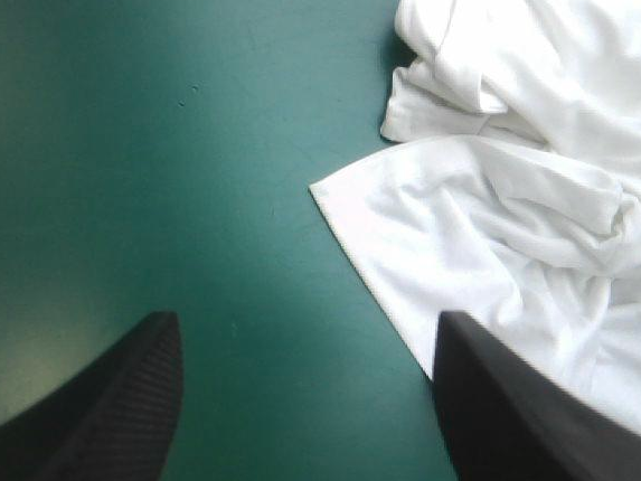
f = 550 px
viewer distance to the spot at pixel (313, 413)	308 millimetres
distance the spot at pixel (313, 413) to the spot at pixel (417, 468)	63 millimetres
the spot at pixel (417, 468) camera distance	310 millimetres
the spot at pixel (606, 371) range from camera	322 millimetres
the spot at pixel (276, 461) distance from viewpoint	305 millimetres
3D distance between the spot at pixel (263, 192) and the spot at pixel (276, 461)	146 millimetres
